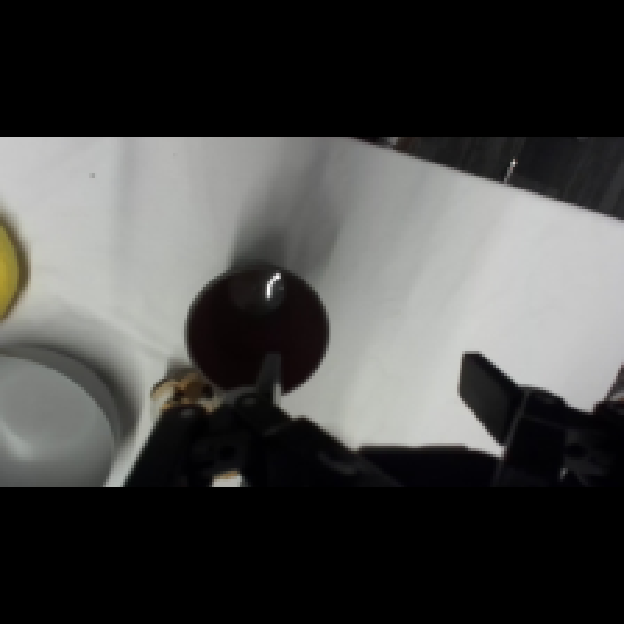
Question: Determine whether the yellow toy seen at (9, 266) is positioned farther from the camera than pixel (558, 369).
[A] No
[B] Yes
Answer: [A] No

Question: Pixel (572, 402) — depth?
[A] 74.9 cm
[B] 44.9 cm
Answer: [B] 44.9 cm

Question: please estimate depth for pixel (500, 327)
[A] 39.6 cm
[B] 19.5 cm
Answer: [A] 39.6 cm

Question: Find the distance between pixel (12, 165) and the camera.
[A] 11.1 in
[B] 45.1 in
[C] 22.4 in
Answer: [A] 11.1 in

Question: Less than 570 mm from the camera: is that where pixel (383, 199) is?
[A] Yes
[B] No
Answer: [A] Yes

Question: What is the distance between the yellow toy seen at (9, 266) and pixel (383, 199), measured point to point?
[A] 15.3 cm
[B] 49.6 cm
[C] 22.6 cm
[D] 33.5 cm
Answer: [D] 33.5 cm

